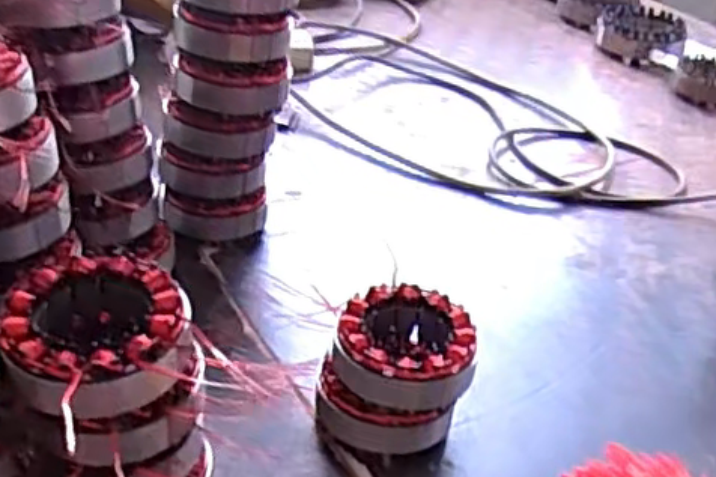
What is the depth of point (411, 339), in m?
0.55
